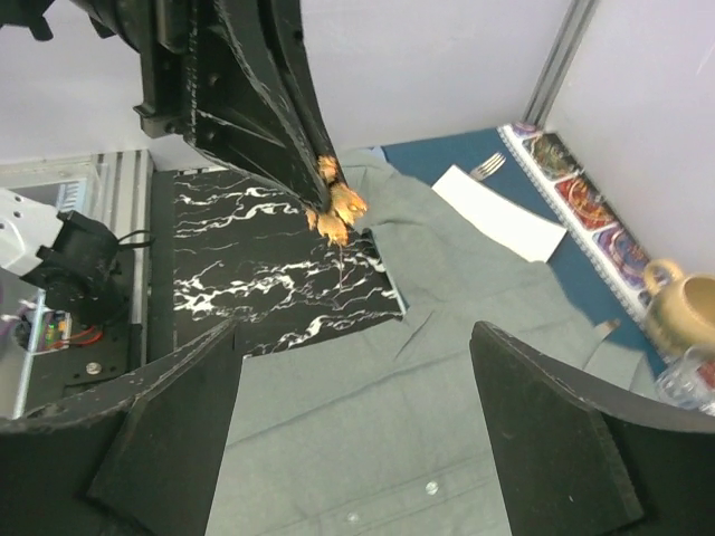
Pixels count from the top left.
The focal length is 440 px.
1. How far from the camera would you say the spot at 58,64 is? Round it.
23 inches
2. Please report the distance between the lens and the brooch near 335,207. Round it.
9 inches
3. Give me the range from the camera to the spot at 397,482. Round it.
18 inches
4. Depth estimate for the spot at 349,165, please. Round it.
28 inches
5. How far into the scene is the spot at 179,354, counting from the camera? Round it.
4 inches
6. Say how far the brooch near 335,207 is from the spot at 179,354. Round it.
5 inches
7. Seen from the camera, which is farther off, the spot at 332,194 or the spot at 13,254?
the spot at 13,254
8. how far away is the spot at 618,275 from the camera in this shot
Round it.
25 inches
